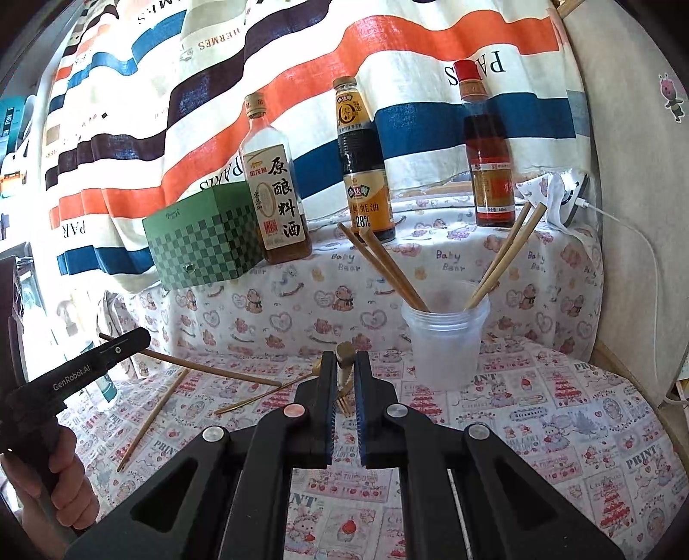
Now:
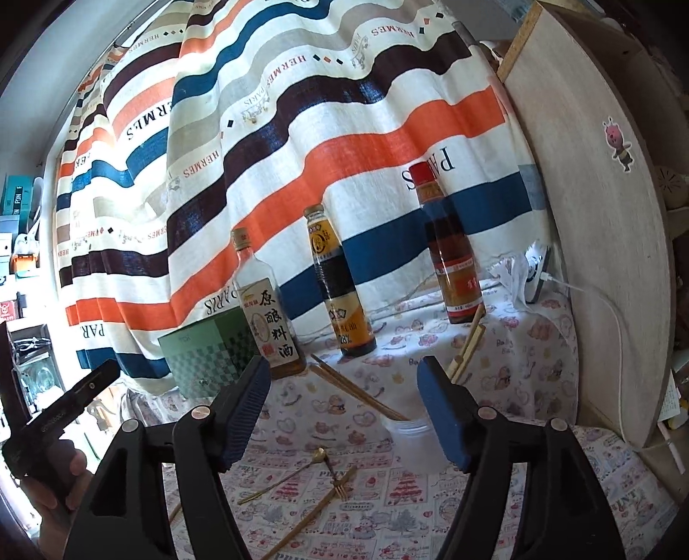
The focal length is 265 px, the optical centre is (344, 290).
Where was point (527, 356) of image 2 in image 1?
[556, 278]
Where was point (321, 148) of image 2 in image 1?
[367, 21]
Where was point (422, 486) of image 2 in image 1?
[441, 405]
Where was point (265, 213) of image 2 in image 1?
[287, 83]
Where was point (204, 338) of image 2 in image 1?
[196, 210]
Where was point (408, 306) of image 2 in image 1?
[432, 204]
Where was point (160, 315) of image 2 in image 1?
[149, 200]
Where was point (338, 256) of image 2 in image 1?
[368, 130]
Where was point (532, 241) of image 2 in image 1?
[570, 166]
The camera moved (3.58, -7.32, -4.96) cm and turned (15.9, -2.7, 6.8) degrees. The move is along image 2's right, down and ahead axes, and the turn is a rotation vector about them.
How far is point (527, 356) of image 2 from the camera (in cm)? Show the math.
Match in image 1: (556, 278)
Lens distortion: too large to triangulate
Depth ~ 31.0 cm
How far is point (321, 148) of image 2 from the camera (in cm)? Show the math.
Match in image 1: (367, 21)
Lens distortion: too large to triangulate
Depth ~ 33.3 cm
